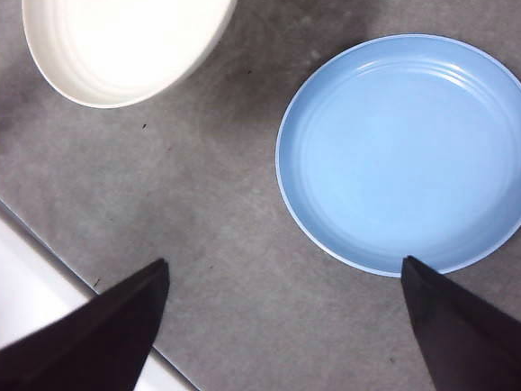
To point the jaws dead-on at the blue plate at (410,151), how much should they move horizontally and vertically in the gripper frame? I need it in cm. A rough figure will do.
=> The gripper should go 10 centimetres to the right and 3 centimetres down.
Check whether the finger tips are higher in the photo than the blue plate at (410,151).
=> No.
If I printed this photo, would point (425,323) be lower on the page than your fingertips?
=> Yes.
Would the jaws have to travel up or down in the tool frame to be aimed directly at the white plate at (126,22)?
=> The gripper should go up.
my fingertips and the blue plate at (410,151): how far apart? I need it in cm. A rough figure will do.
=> It's 24 centimetres.
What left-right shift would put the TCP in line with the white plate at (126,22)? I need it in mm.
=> Something like 122 millimetres to the left.
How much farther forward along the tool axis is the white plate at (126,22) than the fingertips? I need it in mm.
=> Roughly 230 millimetres.
